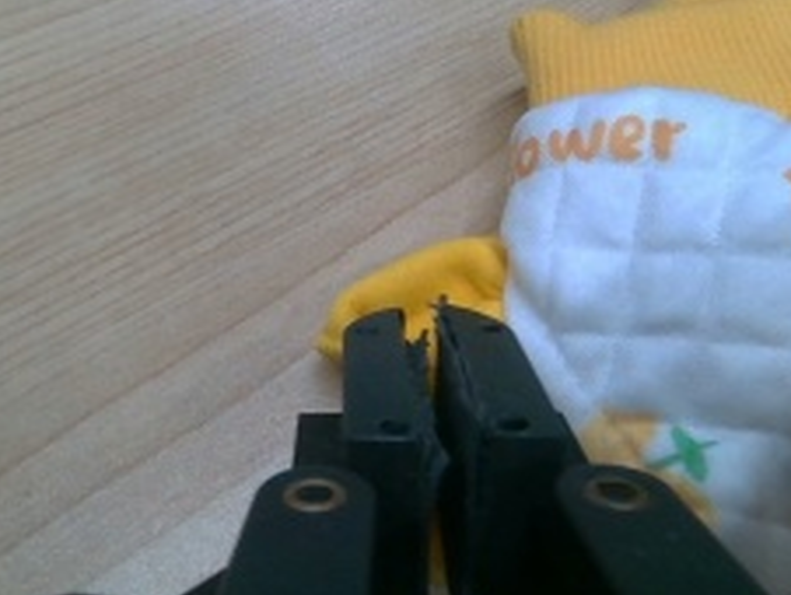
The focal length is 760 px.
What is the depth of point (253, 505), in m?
0.068
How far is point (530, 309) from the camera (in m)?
0.093
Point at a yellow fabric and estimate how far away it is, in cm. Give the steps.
Location: (460, 271)
Edges: (330, 316), (506, 271)
Apparent size = √((506 - 330)² + (316 - 271)²) = 182 px
True size ≈ 2.3 cm
Depth = focal length × true size / apparent size = 760 × 2.3 / 182 = 9.6 cm
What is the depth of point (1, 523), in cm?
10.7
